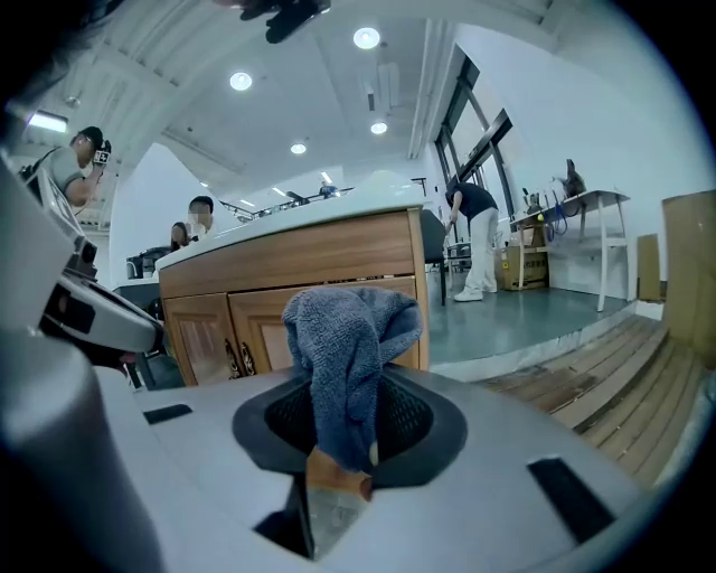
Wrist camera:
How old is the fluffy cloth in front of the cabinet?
I can't tell how old the cloth is from a photo.

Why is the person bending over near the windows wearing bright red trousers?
The trousers of the person bending over are white, not red.

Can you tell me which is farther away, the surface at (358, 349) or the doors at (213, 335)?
the doors at (213, 335)

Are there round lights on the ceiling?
Yes, there are several.

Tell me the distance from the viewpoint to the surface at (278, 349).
229 mm

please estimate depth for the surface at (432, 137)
4217 mm

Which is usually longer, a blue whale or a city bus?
A blue whale is usually longer than a city bus.

